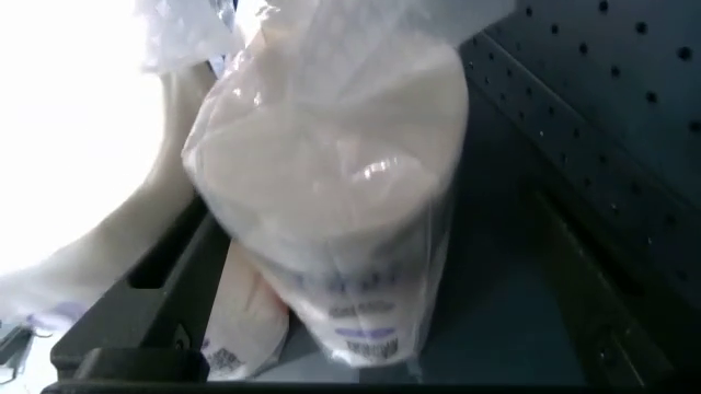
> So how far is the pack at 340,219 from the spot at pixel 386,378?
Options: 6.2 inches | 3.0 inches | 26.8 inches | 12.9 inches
6.2 inches
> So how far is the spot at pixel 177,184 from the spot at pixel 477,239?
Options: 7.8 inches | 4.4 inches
7.8 inches
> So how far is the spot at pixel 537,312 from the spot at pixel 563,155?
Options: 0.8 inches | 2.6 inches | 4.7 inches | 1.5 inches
4.7 inches
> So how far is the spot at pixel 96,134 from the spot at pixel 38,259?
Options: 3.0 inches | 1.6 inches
1.6 inches
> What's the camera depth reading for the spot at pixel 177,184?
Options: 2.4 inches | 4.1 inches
4.1 inches
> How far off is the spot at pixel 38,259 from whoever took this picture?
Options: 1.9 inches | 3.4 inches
3.4 inches
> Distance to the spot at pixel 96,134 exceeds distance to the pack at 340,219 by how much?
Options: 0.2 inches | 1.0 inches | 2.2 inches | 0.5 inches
1.0 inches
